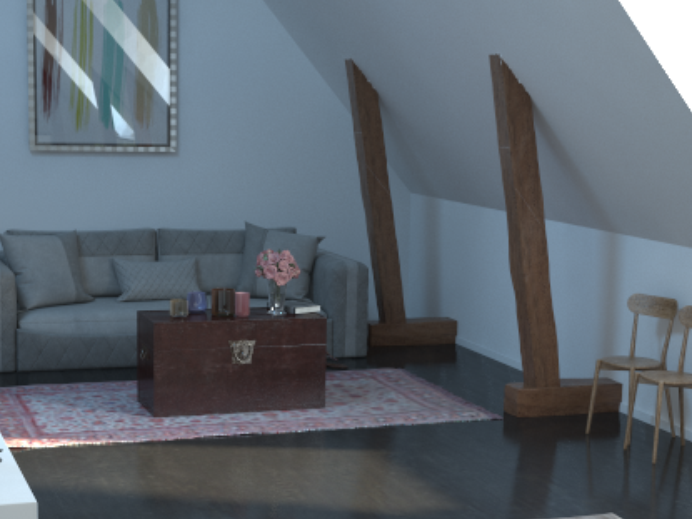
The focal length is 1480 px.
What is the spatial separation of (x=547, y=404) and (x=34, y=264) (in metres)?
3.24

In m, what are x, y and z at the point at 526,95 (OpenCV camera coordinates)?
(0.91, -0.82, 7.51)

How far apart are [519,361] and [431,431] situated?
6.09 feet

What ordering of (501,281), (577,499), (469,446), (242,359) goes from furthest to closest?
(501,281) → (242,359) → (469,446) → (577,499)

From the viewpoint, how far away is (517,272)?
769 centimetres

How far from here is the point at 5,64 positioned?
382 inches

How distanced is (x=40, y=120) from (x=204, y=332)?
2841 millimetres

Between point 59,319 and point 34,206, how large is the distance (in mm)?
1342

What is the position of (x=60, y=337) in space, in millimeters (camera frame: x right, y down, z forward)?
(-1666, 462, 8721)

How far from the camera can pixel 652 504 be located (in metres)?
6.08

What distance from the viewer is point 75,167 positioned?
9.93 m

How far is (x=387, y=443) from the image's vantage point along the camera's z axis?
709 centimetres

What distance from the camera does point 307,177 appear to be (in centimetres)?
1047

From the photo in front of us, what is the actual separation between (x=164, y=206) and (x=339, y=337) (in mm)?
1695

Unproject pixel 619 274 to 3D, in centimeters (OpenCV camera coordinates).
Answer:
(147, 8, 790)

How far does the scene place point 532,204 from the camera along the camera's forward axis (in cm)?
760

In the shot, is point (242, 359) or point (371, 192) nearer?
point (242, 359)

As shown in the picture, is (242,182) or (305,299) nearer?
(305,299)

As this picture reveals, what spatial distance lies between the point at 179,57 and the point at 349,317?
7.21 ft

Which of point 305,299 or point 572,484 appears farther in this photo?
point 305,299

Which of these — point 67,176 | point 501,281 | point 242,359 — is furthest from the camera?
point 67,176

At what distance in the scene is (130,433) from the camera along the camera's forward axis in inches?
283

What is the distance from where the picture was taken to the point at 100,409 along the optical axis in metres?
7.70
